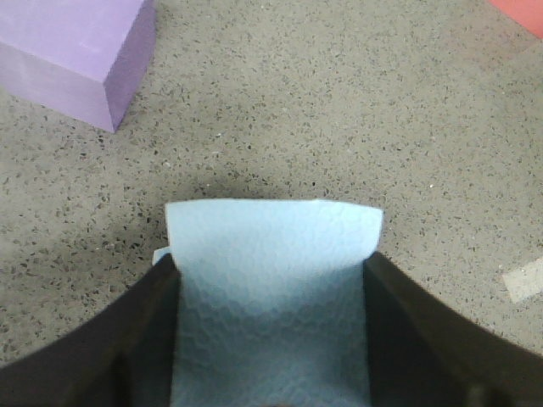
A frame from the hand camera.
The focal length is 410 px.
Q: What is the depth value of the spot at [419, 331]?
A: roughly 7.8 centimeters
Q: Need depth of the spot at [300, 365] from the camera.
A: roughly 10.5 centimeters
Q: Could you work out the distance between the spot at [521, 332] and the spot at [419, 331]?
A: roughly 24.8 centimeters
